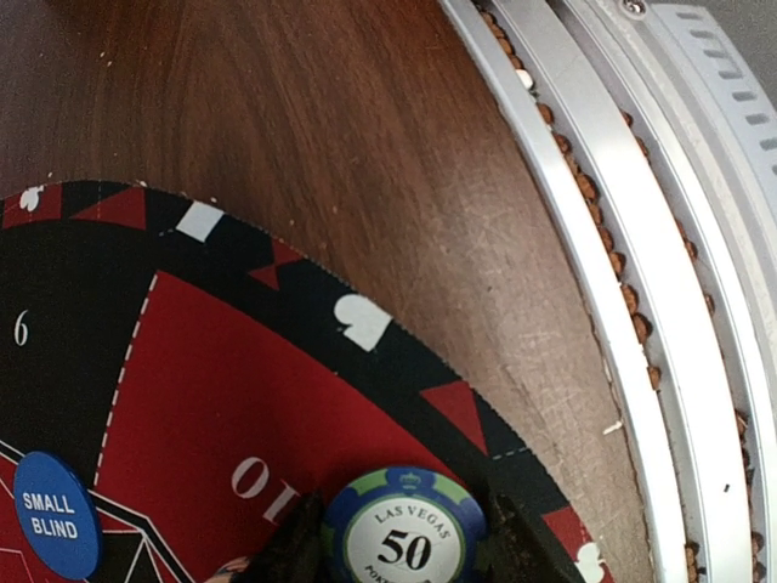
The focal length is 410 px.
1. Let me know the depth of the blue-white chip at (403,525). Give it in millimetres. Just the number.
82
